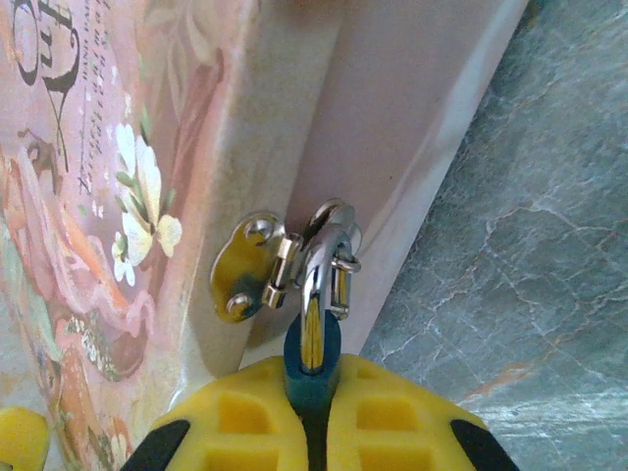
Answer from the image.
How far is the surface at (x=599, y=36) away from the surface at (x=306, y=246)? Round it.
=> ~0.10m
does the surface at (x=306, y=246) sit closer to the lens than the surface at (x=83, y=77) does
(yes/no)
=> Yes
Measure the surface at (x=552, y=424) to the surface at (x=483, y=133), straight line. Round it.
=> ~0.10m
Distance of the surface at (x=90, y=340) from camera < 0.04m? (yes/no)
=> No
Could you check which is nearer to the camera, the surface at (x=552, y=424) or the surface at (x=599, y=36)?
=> The surface at (x=599, y=36)
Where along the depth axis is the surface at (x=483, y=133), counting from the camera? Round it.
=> ~0.12m
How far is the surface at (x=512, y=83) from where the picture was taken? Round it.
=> ~0.12m
